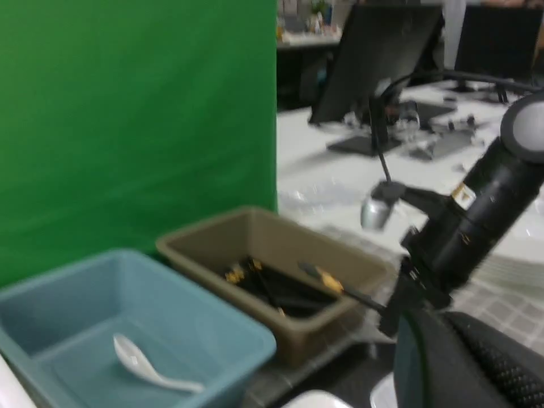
[request] Next: the point at [396, 114] or the point at [181, 248], which is closer to the camera? Answer in a sentence.
[reply] Of the point at [396, 114] and the point at [181, 248], nearest the camera position is the point at [181, 248].
[request] quick check: the point at [446, 279] or the point at [79, 309] closer to cam? Answer in a sentence.
[reply] Between the point at [446, 279] and the point at [79, 309], the one that comes first in depth is the point at [446, 279].
[request] Distance of the point at [143, 230] from the lens? Answer in a sentence.
[reply] The camera is separated from the point at [143, 230] by 77.0 centimeters.
[request] Is the point at [204, 219] nearer to the point the photo was taken from than the point at [146, 114]? True or false?
[reply] false
[request] Now find how far the point at [396, 114] is from the point at [446, 279]. Answer in a sentence.
[reply] Measured point to point, the point at [446, 279] and the point at [396, 114] are 149.1 centimeters apart.
[request] How much distance lies between the point at [181, 248] and the point at [143, 230], point to point? Answer in a sentence.
[reply] Measured point to point, the point at [181, 248] and the point at [143, 230] are 6.6 centimeters apart.
